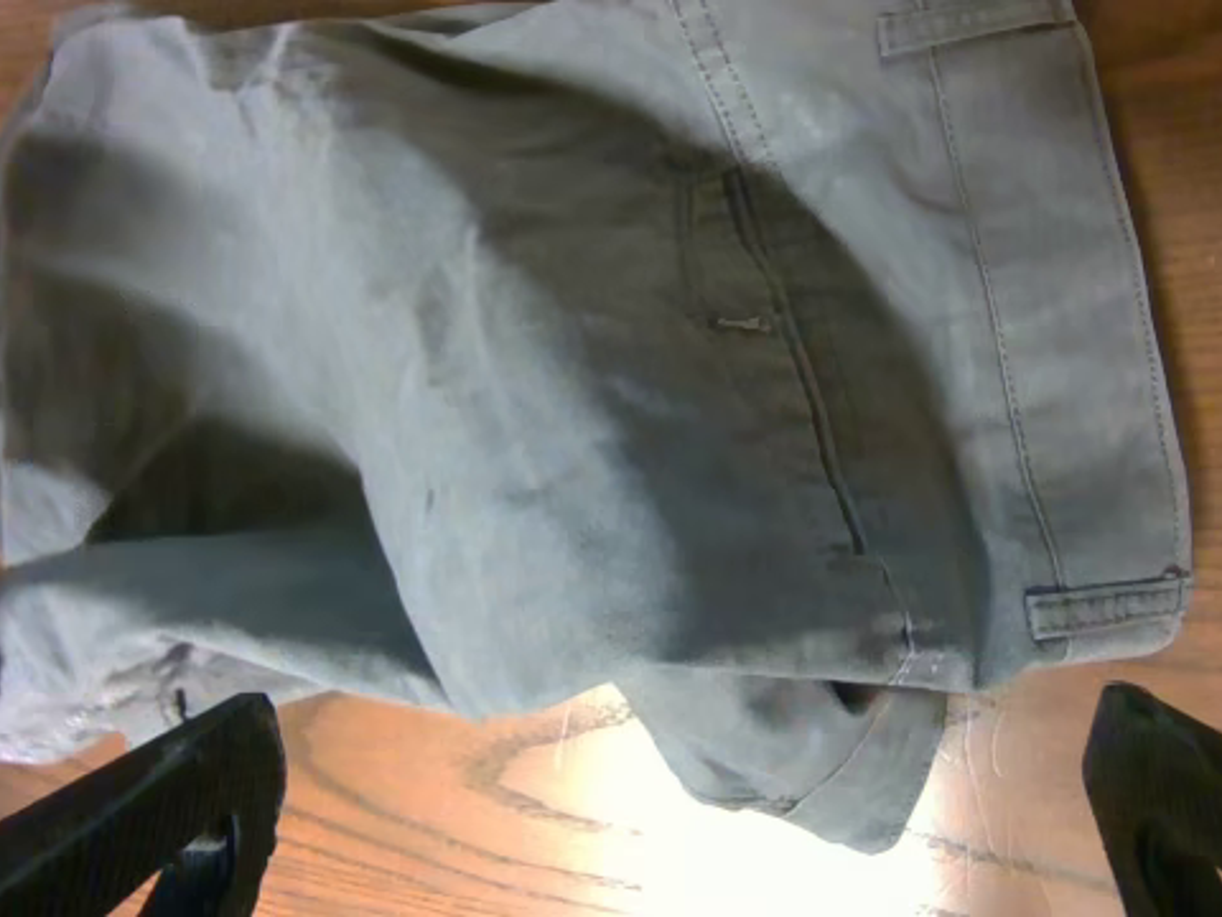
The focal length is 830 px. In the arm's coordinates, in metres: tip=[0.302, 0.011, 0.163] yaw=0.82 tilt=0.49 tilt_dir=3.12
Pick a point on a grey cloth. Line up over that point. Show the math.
Grey cloth: at (523, 355)
Going straight down, the gripper lands at: (806, 598)
Gap right in the image ≈ -0.060 m
Gap up in the image ≈ 0.049 m
Image right, in the arm's axes = (cos(yaw), sin(yaw)) = (cos(0.82), sin(0.82)) = (0.682, 0.731)
Image up, in the arm's axes = (-sin(yaw), cos(yaw)) = (-0.731, 0.682)
Move = gap right × image right + gap up × image up = -0.060 × (0.682, 0.731) + 0.049 × (-0.731, 0.682) = (-0.077, -0.010) m
Target = tip + move = (0.302, 0.011) + (-0.077, -0.010) = (0.225, 0.001) m
Length of the move = √((-0.077)² + (-0.010)²) = 0.078 m
Lined up before moving (within 0.02 m)? 0.078 ≥ 0.02, so no
